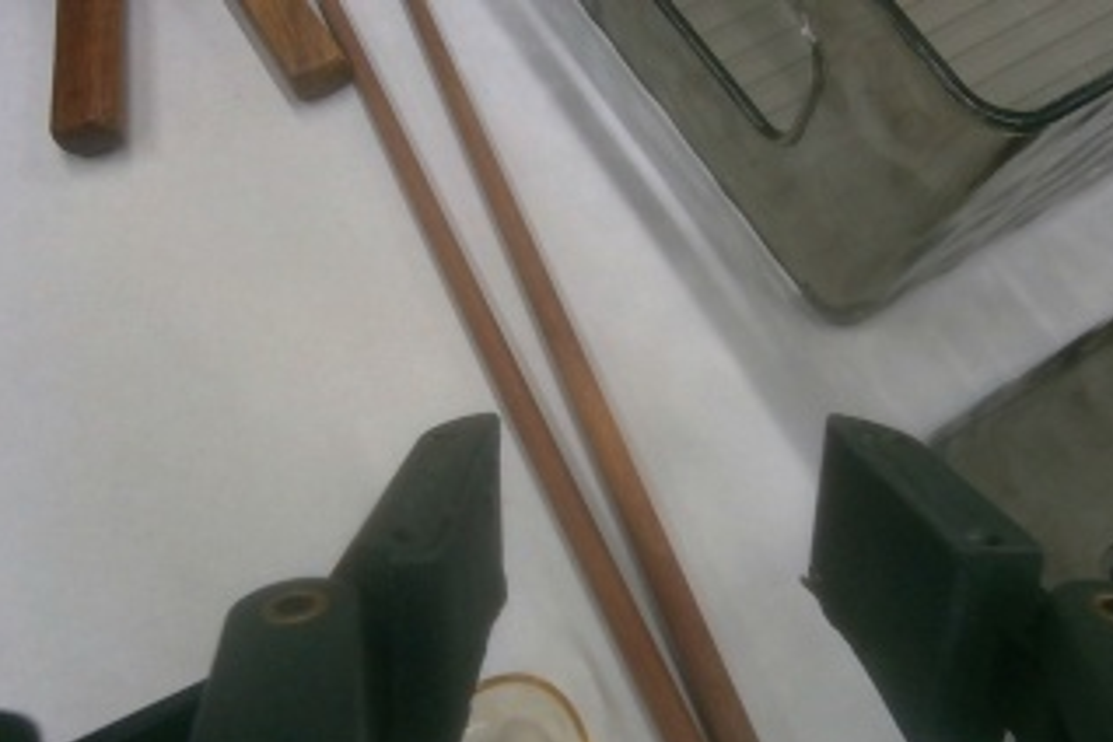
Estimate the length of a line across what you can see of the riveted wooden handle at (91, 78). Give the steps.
Actual size ≈ 1.6 cm
Endpoints: (54, 78), (124, 78)
Size in the image = 124 − 54 = 70 px
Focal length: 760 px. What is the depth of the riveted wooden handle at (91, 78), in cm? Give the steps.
Depth = focal length × actual size / size in the image = 760 × 1.6 / 70 = 17.4 cm
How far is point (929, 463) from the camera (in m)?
0.083
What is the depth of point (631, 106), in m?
0.204
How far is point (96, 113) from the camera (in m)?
0.184
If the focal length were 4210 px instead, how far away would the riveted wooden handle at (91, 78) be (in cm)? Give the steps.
Depth = focal length × actual size / size in the image = 4210 × 1.6 / 70 = 96.2 cm
